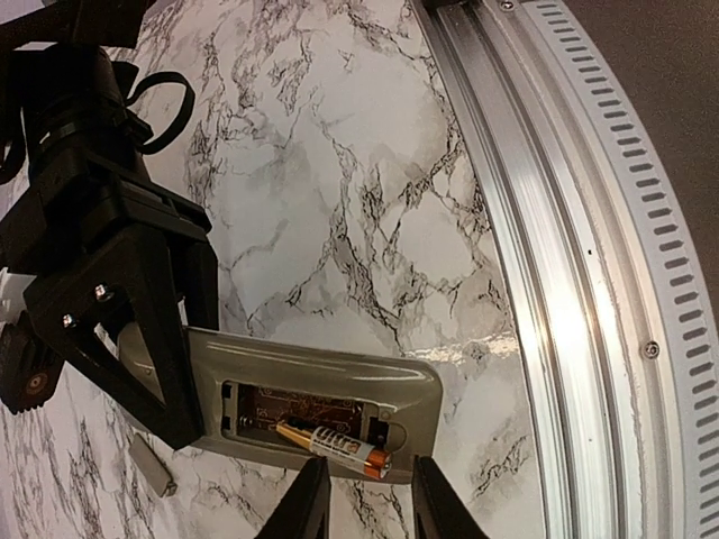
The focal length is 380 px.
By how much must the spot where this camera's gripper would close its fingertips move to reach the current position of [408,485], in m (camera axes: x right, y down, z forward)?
(0.023, 0.066, 0.101)

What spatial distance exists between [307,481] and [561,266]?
0.590 ft

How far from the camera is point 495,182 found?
21.8cm

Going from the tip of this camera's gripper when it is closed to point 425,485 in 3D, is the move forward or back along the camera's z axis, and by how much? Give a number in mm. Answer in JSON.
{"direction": "back", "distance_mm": 17}

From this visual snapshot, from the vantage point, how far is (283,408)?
0.130 meters

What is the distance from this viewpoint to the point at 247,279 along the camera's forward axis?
0.833 feet

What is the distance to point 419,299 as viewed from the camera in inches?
8.54

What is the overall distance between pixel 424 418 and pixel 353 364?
0.101ft

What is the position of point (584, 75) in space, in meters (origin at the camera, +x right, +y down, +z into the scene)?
(0.156, -0.144, 0.214)

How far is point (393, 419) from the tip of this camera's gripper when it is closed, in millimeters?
31

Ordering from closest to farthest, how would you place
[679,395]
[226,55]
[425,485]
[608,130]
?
[425,485], [679,395], [608,130], [226,55]

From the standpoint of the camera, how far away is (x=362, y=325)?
0.223 meters

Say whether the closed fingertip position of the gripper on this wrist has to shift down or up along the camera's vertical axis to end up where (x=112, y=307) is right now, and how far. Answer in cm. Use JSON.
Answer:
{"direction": "up", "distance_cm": 4.2}

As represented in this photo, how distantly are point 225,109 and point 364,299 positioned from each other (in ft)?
0.722

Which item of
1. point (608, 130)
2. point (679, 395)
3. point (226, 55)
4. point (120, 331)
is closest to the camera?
point (120, 331)

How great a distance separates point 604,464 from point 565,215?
0.146 m

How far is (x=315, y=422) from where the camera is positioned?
12.9 cm

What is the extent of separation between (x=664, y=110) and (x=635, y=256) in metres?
0.118

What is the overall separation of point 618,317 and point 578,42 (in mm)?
207

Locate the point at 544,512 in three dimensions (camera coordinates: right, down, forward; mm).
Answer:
(100, 132, 169)

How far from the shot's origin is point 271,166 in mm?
270

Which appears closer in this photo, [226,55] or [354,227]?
[354,227]

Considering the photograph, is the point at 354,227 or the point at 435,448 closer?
the point at 435,448

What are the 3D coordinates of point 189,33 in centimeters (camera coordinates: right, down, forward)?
(-21.7, -30.0, 36.4)

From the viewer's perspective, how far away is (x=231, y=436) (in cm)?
12.7

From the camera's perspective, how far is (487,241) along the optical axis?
21.3 centimetres

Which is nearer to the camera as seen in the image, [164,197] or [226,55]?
[164,197]
